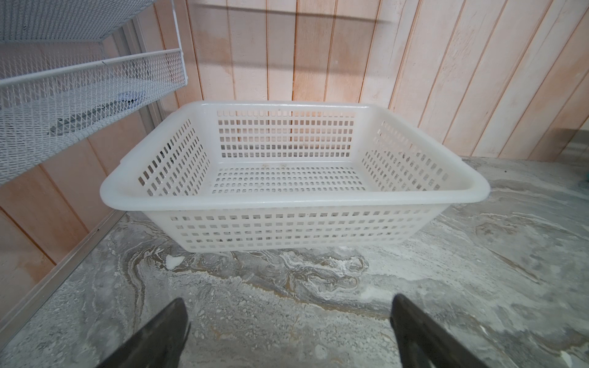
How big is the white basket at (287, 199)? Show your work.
Physical size ≈ 34.7 cm
Opposite edges: (108, 177), (483, 177)
Size in pixels = 483 − 108 = 375 px
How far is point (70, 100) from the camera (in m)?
0.172
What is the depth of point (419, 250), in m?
0.263
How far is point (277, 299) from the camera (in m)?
0.210
